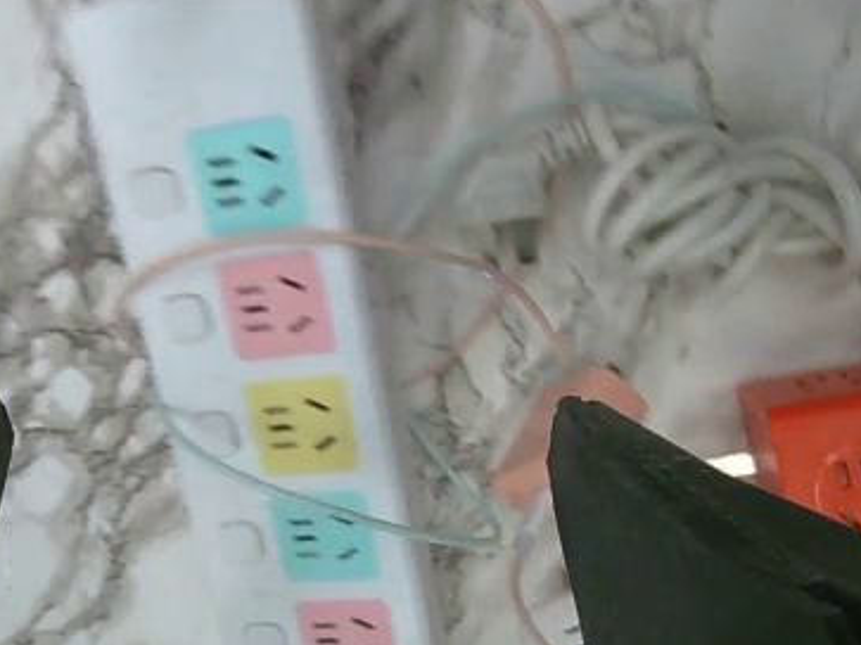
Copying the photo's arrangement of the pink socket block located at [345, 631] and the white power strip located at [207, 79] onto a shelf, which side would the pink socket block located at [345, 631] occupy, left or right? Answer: right
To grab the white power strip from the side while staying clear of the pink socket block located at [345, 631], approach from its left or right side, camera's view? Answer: left
